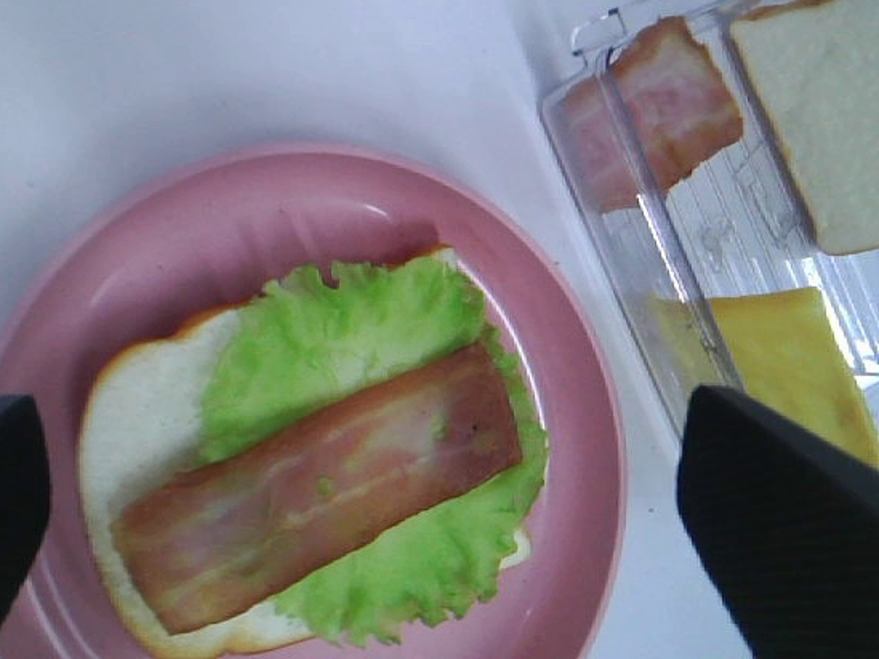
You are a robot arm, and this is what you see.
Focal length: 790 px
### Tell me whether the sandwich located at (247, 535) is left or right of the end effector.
left

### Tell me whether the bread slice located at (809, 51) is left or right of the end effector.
right

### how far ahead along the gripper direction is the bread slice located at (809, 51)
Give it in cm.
21.3 cm

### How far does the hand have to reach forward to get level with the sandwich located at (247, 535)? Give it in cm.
7.9 cm

